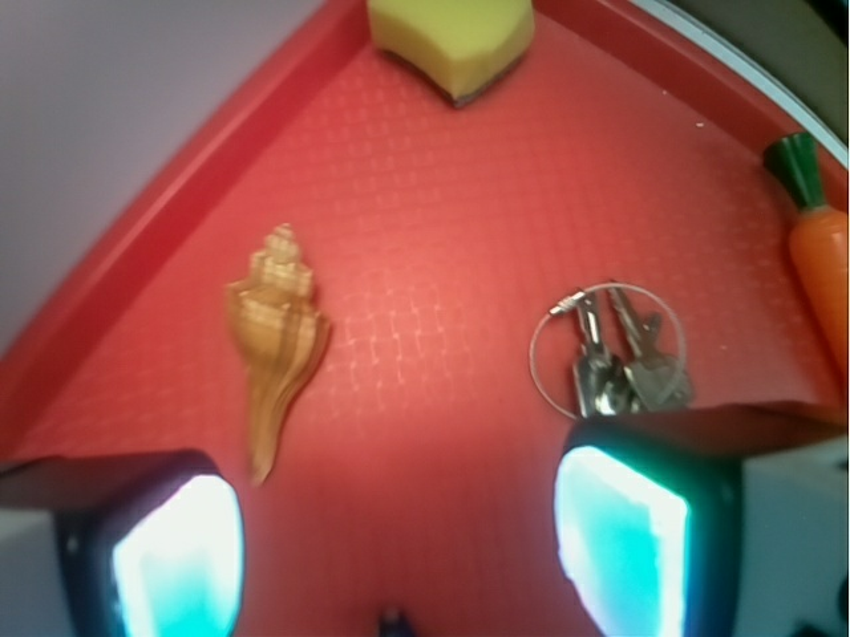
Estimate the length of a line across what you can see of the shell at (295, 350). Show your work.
Real size: about 2.7 cm
Endpoints: (243, 358), (326, 346)
Size in pixels = sqrt((326 - 243)^2 + (358 - 346)^2) = 84 px
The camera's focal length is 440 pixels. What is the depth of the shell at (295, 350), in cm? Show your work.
Distance = focal length * real size / size in pixels = 440 * 2.7 / 84 = 14.1 cm
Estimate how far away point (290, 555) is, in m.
0.15
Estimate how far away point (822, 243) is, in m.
0.15
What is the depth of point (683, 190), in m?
0.17
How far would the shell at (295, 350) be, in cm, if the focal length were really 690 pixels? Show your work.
Distance = focal length * real size / size in pixels = 690 * 2.7 / 84 = 22.2 cm
